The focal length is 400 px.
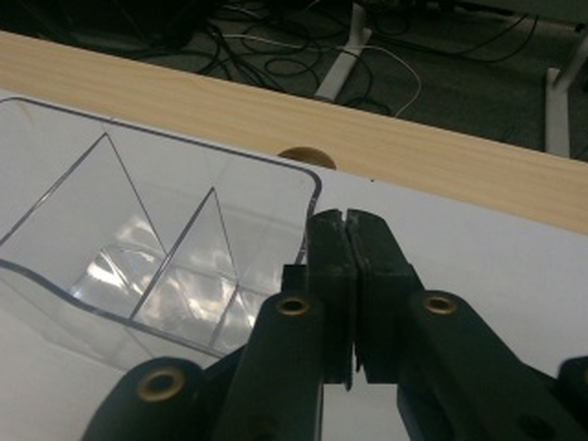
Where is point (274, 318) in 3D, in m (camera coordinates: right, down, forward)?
(-0.003, 0.017, 0.068)

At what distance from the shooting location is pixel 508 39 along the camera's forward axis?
1550 millimetres

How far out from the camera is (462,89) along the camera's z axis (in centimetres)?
135.9

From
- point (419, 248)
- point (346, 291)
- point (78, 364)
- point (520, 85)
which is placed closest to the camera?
point (346, 291)

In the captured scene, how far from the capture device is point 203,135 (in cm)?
33.0

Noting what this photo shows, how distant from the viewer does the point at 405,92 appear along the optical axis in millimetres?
1350

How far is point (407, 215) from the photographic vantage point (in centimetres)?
24.4

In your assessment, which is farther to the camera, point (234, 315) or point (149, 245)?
point (149, 245)

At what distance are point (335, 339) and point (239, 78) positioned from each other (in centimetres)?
141.8

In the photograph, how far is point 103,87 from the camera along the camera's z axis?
1.219 feet

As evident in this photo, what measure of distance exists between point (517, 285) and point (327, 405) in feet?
0.403

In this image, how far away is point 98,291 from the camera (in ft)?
0.718

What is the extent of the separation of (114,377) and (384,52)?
61.06 inches

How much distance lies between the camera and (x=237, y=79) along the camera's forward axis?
4.530 ft

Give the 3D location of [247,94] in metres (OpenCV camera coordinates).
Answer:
(-0.042, -0.114, 0.362)

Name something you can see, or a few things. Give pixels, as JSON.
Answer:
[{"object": "clear organizer", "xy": [101, 239]}]

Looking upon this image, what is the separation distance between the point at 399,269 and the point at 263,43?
1603 millimetres
